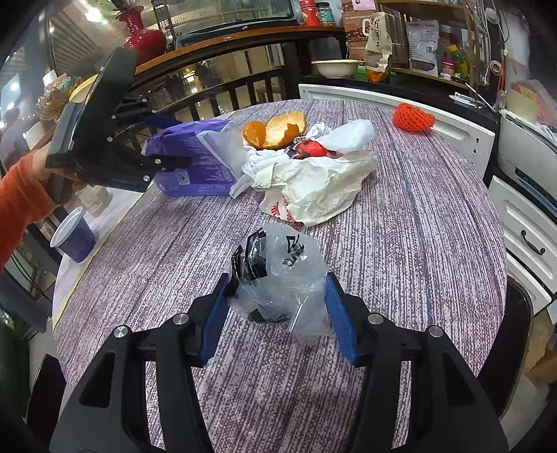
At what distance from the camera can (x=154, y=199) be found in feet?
1.001

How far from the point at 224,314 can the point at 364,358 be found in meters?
0.069

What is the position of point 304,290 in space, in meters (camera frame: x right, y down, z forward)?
(0.012, 0.031, 0.100)

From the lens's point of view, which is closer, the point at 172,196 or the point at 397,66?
the point at 172,196

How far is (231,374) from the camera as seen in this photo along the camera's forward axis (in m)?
0.117

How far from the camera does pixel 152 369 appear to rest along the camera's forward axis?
120 millimetres

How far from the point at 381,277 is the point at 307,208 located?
8.5cm

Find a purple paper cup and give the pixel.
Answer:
(75, 235)

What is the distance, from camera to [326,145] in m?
0.198

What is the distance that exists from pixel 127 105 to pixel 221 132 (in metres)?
0.138

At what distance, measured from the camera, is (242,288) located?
10.3cm

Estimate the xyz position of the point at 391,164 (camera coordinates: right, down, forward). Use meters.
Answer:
(0.146, -0.080, 0.246)

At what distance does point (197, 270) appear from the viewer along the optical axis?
0.187m

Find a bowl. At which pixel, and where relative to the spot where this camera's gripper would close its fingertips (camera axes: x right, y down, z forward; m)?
(336, 68), offset (0.199, -0.592, 0.460)

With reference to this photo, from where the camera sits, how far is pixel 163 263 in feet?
0.661

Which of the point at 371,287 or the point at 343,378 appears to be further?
the point at 371,287

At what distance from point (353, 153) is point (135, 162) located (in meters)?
0.216

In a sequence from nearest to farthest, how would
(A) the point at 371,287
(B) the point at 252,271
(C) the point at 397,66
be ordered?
(B) the point at 252,271 → (A) the point at 371,287 → (C) the point at 397,66

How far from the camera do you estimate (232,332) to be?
140 millimetres

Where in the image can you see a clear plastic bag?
(282,272)
